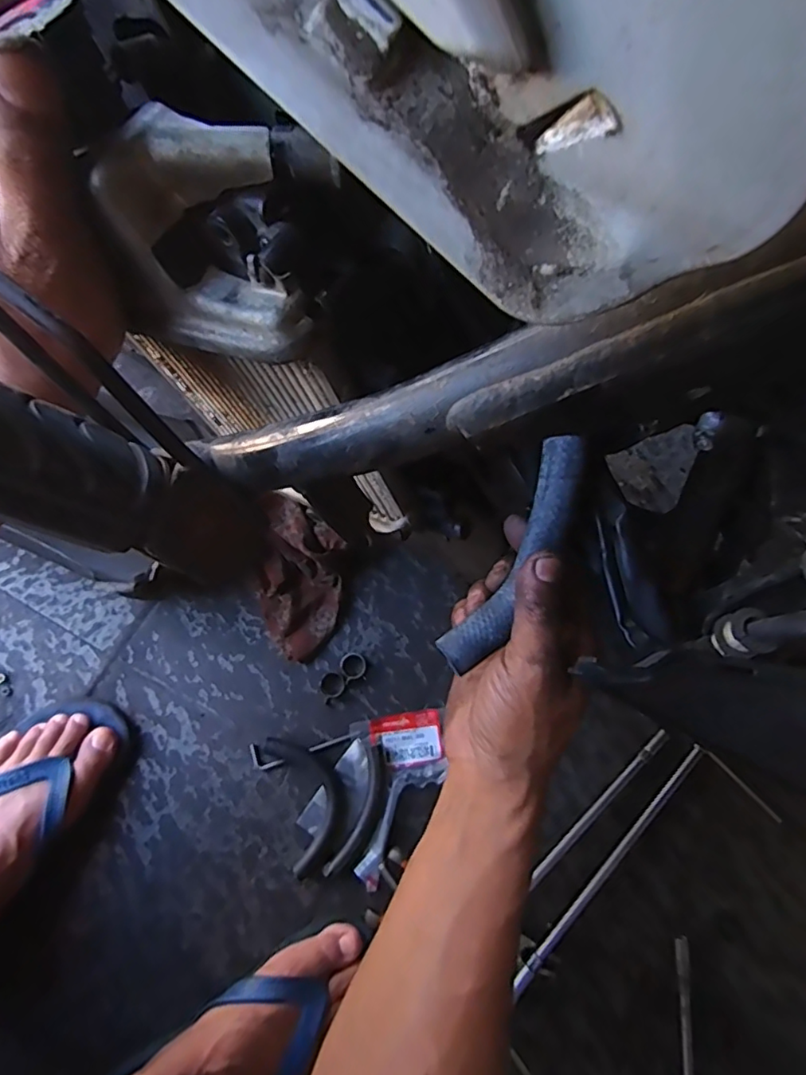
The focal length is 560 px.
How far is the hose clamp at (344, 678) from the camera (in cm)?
57.6
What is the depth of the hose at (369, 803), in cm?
53.8
